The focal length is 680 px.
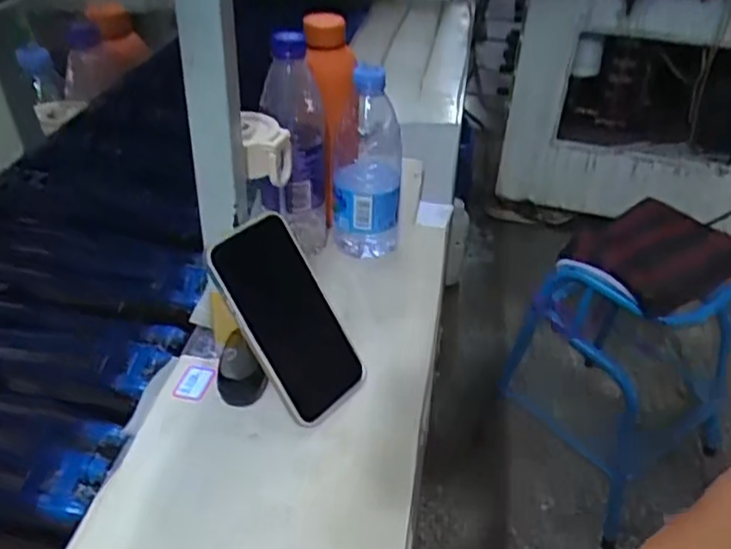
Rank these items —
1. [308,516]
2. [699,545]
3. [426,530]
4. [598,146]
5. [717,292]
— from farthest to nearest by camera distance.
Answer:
[598,146], [426,530], [717,292], [308,516], [699,545]

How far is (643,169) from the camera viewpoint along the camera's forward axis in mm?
2013

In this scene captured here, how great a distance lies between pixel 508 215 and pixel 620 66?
56.2cm

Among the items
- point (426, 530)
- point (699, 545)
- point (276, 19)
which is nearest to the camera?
point (699, 545)

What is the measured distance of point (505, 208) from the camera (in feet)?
7.200

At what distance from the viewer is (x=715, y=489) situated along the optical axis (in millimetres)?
395

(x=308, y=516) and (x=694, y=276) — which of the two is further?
(x=694, y=276)

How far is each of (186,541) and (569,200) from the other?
2.032 meters

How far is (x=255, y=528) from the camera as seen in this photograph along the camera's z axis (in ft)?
1.514

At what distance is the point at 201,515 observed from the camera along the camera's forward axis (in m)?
0.468

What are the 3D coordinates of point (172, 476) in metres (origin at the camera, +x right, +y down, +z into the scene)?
(-0.141, 0.147, 0.495)

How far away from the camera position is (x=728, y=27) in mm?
1740

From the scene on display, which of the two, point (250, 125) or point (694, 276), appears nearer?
point (250, 125)

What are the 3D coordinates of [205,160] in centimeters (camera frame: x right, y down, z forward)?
(-11.7, -8.3, 49.6)

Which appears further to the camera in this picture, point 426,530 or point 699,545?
point 426,530

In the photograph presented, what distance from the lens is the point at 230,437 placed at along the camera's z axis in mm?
533

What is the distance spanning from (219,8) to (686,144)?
1.888 m

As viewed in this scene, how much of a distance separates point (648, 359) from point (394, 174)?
996mm

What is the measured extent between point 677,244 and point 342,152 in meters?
0.845

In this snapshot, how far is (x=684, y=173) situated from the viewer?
2.012 m

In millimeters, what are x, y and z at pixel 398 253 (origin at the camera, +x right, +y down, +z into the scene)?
(37, -24, 759)

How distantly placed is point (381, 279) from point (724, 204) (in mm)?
1661

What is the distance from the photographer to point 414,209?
90.7 cm
